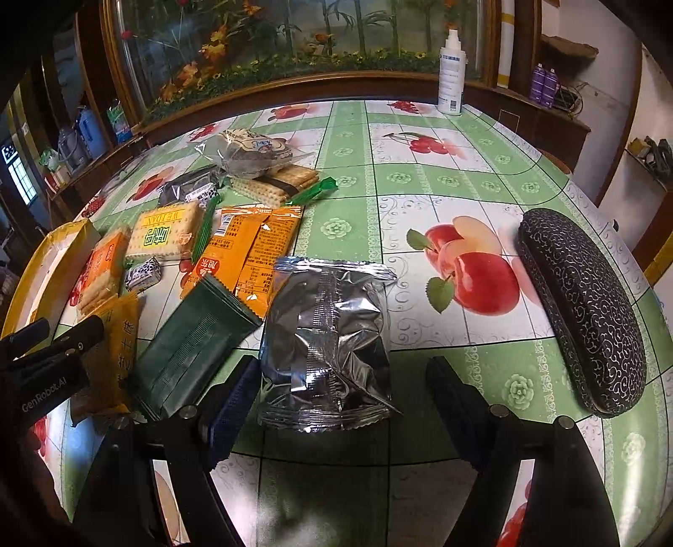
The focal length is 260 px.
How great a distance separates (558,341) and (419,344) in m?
0.096

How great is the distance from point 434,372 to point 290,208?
15.0cm

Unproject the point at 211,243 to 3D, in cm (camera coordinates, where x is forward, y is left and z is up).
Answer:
(16.5, 9.3, 3.3)

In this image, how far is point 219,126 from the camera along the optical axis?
0.413 m

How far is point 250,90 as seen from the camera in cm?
82.5

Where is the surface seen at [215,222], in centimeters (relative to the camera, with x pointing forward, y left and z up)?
(18.2, 10.2, 5.3)

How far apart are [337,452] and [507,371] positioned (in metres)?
0.097

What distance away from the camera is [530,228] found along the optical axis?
0.137 metres

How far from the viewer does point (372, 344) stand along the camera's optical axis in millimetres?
114

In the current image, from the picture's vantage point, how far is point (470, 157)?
25.4cm

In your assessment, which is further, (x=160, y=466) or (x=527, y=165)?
(x=527, y=165)

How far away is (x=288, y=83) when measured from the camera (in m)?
0.819

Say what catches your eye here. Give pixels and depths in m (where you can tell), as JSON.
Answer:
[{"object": "dark green ridged sachet", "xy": [194, 341], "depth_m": 0.125}, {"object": "crinkled silver foil snack pouch", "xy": [328, 341], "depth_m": 0.111}, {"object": "black patterned glasses case", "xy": [585, 307]}, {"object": "green fruit-print worktop", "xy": [421, 185], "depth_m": 0.215}]

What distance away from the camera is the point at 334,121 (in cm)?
33.7

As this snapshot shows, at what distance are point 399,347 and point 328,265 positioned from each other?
0.057 meters

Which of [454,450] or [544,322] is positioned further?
[544,322]

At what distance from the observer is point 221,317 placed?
0.448 ft
